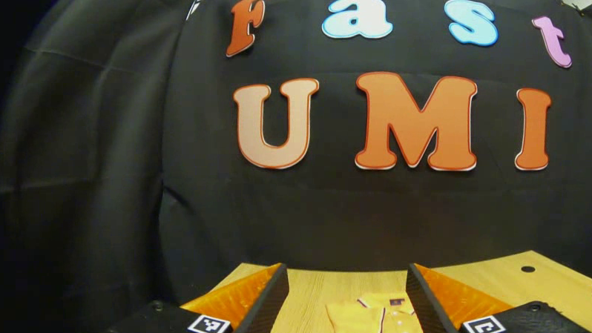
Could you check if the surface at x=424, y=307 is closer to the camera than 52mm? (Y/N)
N.
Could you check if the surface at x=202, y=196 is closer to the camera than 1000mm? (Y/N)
Y.
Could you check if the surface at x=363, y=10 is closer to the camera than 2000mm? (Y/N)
Y.
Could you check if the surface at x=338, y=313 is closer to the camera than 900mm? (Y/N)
Y.
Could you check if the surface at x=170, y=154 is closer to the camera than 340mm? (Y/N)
N.
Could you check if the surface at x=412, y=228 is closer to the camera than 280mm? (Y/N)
N.
